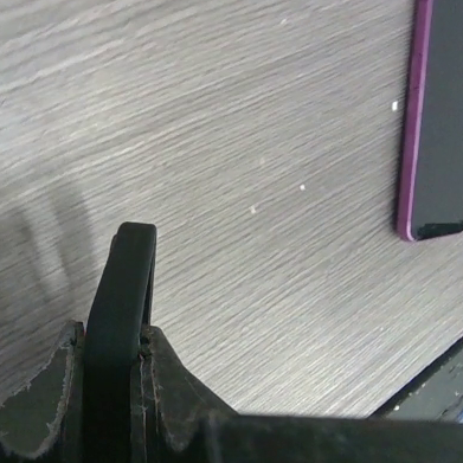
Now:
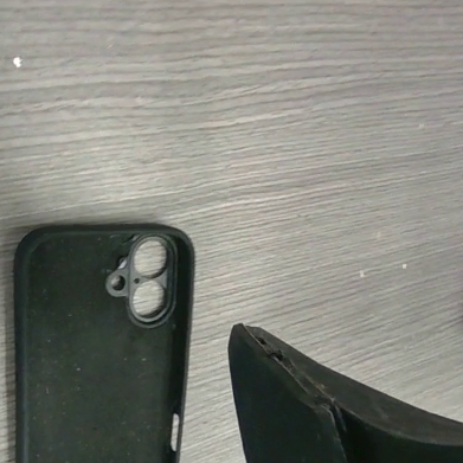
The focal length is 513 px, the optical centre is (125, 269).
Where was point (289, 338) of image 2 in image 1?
[182, 304]
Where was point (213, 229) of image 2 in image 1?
[52, 209]
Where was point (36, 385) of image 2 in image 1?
out of view
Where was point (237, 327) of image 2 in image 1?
moved
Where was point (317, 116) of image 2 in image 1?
[145, 42]
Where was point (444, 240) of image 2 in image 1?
[344, 146]
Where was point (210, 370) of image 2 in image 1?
hidden
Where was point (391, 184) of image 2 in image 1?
[262, 99]
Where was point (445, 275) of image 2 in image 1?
[354, 183]
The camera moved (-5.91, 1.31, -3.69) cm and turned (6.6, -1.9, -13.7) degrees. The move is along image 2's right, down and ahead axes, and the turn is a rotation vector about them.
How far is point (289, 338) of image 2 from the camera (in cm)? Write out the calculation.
Match in image 1: (182, 304)
Lens distortion: small
Corrected for the turn = (182, 304) rotated by (-6.6, 1.9, 13.7) degrees = (183, 379)
Parallax in x = 183 - 289 = -106 px
Pixels from centre = 183 - 125 = 58 px
Depth = (focal length × move right - pixels from centre × move ahead) / parallax = (513 × (-5.91) - 58 × (-3.69)) / (-106) = (-3031.83 - (-214.02)) / (-106) = -2817.81 / (-106) = 26.6 cm
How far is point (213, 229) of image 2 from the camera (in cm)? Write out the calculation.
Match in image 1: (52, 209)
Lens distortion: small
Corrected for the turn = (52, 209) rotated by (-6.6, 1.9, 13.7) degrees = (79, 255)
Parallax in x = 79 - 213 = -134 px
Pixels from centre = 79 - 125 = -46 px
Depth = (focal length × move right - pixels from centre × move ahead) / parallax = (513 × (-5.91) - (-46) × (-3.69)) / (-134) = (-3031.83 - 169.74) / (-134) = -3201.57 / (-134) = 23.9 cm
